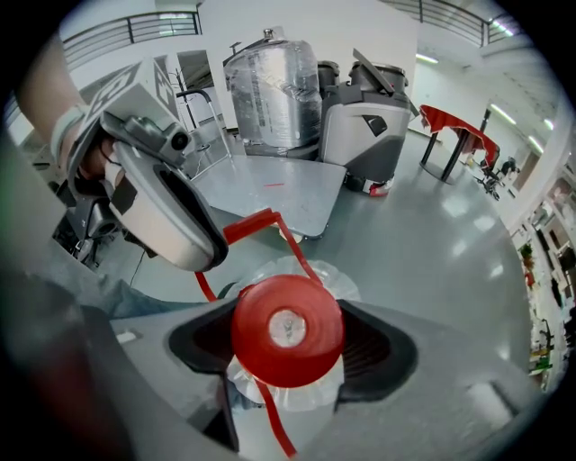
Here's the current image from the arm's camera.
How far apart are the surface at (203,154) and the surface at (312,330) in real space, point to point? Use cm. It's about 129.1 cm.
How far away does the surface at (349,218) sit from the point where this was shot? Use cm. It's roughly 82.4 cm from the lens.
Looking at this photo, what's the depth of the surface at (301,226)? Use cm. Roughly 56.1 cm.
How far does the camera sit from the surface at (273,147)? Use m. The depth is 1.027 m.
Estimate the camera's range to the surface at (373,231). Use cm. Around 74.8 cm.
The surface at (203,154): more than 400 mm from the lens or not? Yes.
